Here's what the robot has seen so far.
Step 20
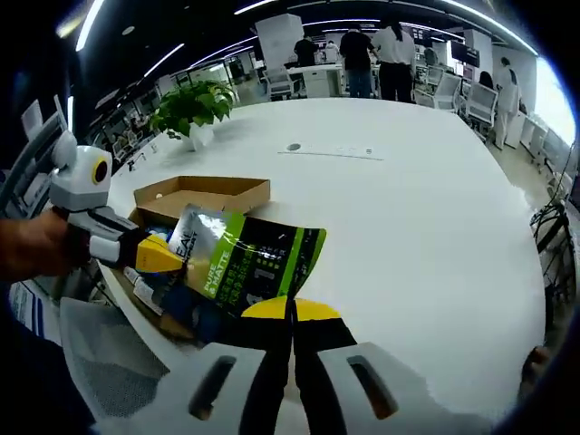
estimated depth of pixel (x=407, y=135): 0.48 m.
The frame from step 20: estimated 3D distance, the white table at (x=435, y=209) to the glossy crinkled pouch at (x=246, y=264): 0.34 m.
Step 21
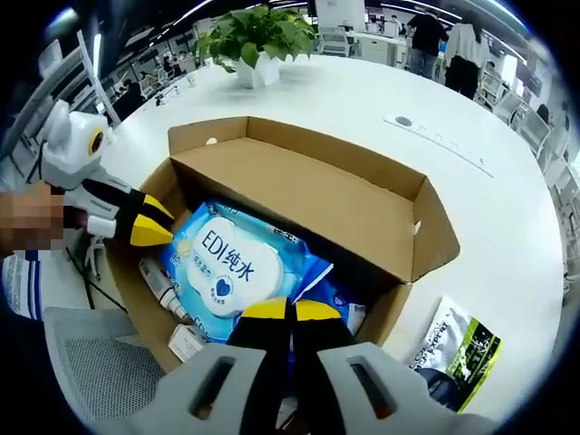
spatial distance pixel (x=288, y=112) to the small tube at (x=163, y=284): 0.41 m.
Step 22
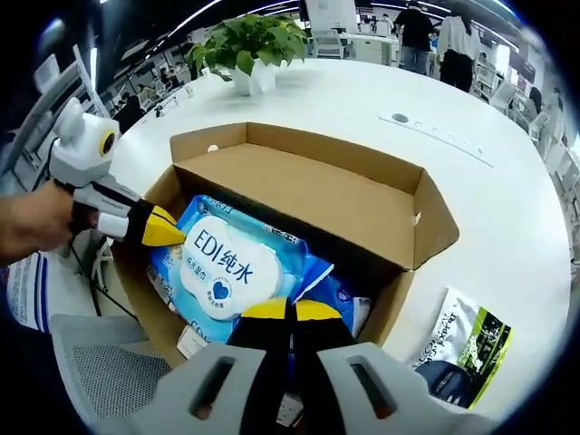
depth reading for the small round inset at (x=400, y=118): 0.34 m.
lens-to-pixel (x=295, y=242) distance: 0.13 m.
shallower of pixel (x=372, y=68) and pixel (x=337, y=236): Pixel (x=337, y=236).
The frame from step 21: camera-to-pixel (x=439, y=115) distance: 0.35 m.
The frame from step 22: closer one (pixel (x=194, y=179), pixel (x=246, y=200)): Pixel (x=246, y=200).
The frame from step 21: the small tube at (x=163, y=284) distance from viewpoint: 0.18 m.
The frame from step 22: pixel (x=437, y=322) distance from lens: 0.14 m.
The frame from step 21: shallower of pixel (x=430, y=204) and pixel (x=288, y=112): Pixel (x=430, y=204).
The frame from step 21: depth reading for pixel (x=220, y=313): 0.13 m.
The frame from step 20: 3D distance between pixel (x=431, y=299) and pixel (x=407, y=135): 0.50 m.
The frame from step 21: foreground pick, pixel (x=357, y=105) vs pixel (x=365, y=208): Pixel (x=365, y=208).
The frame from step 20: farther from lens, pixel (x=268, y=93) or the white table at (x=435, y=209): Pixel (x=268, y=93).
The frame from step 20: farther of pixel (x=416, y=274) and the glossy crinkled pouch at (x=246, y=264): Pixel (x=416, y=274).
